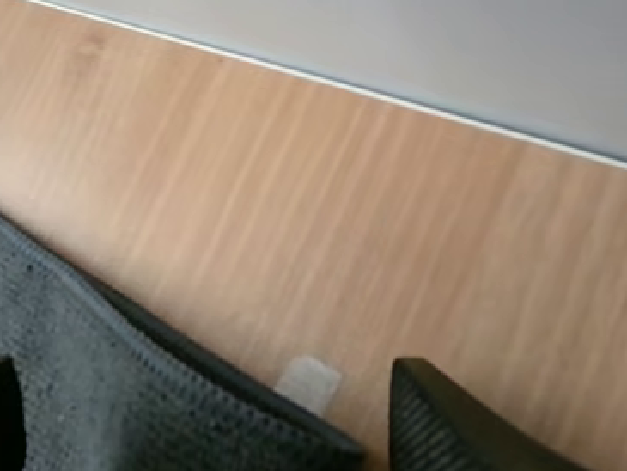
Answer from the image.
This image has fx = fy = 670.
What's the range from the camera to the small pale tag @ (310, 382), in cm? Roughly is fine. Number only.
13
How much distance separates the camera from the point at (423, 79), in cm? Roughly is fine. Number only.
14
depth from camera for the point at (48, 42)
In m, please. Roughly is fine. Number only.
0.19
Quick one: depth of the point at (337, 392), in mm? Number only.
127
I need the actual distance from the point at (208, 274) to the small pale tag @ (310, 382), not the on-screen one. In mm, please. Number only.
34
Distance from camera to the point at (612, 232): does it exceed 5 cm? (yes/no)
yes
